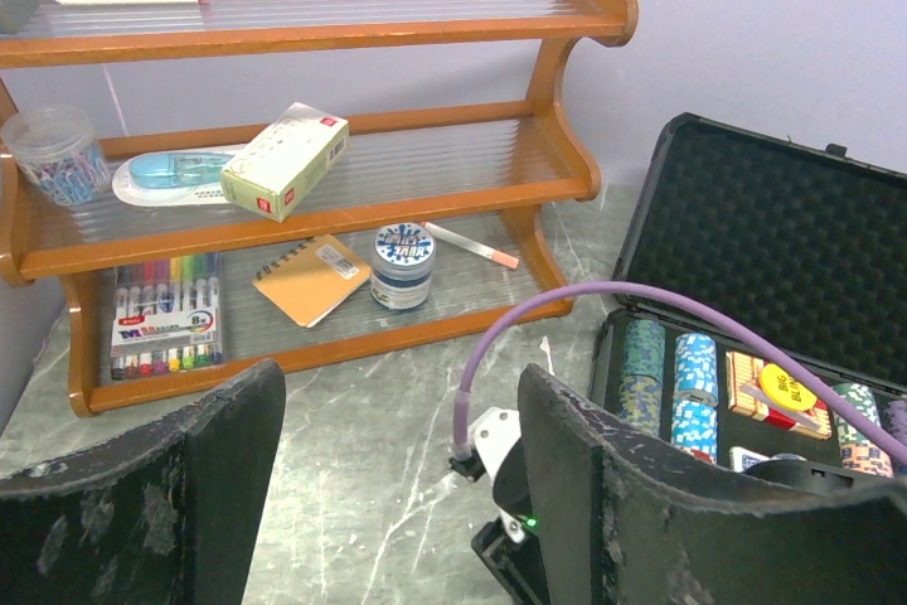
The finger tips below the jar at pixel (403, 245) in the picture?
Yep.
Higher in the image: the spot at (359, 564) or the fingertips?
The fingertips.
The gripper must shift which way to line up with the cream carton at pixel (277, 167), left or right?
Left.
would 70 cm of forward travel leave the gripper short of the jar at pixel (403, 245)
Nope.
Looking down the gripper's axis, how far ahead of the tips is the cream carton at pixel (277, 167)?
27.5 cm.
